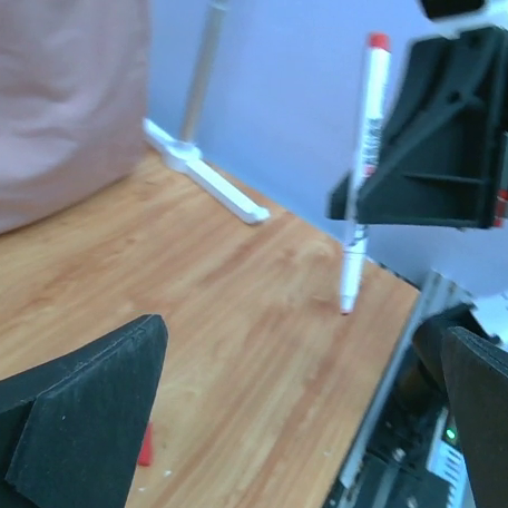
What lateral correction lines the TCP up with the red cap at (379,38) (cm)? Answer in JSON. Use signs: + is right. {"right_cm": 3.2}
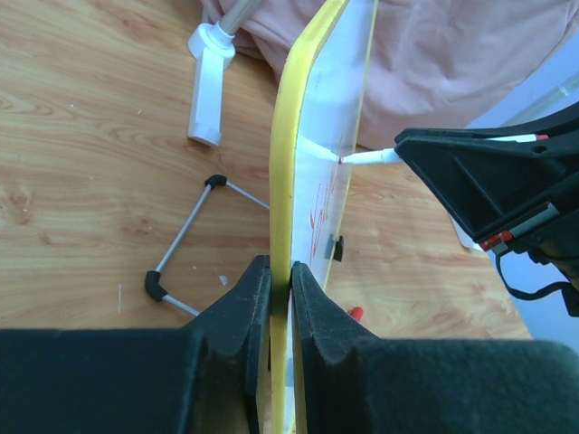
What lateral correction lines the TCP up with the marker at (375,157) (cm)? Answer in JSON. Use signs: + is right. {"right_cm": 6.1}
